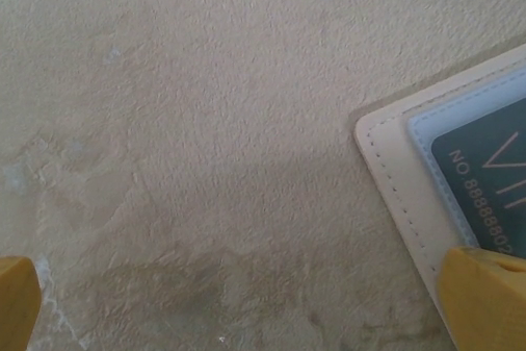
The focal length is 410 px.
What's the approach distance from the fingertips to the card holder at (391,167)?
Around 1.7 cm forward.

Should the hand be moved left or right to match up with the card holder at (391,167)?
Looks like right.

